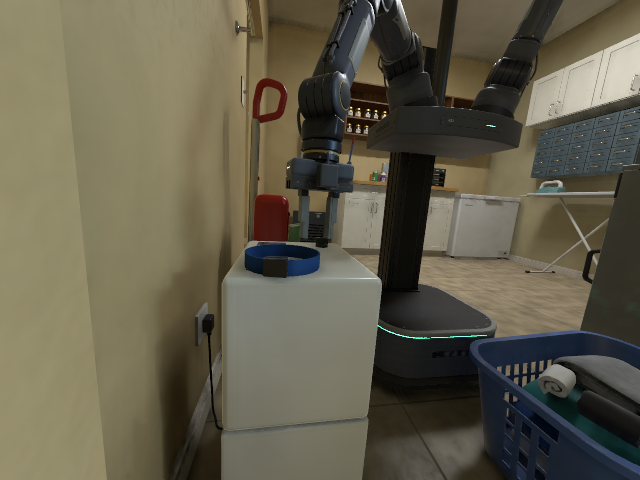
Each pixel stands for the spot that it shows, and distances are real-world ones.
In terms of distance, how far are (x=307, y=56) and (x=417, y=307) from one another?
332.8 centimetres

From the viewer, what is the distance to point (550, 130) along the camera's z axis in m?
2.660

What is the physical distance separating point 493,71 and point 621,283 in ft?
2.984

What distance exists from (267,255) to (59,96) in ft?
1.229

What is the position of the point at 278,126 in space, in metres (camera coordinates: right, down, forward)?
(-0.536, -1.465, 3.069)

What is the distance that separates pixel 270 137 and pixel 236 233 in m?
2.323

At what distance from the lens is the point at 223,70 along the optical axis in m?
0.798

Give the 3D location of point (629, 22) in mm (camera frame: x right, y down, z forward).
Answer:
(2907, -2043, 2234)

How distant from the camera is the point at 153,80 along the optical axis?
0.370m

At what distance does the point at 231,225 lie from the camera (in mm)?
1028

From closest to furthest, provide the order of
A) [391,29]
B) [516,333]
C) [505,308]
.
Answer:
[391,29], [516,333], [505,308]

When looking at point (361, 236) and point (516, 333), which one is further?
point (361, 236)

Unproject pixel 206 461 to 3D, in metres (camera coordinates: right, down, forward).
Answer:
(-0.278, 0.542, 0.582)

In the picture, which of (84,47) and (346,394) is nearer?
(84,47)

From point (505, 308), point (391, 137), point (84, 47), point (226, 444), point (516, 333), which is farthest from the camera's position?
point (505, 308)

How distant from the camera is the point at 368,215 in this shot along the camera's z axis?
9.431 ft

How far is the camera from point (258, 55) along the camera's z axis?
2.241 metres

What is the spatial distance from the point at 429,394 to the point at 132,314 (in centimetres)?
92.9

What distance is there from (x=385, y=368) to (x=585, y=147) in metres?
3.156

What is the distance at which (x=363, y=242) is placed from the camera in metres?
2.933

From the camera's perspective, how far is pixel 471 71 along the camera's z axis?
3.369 m

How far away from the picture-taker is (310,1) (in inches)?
100.10

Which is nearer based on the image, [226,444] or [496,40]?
[226,444]
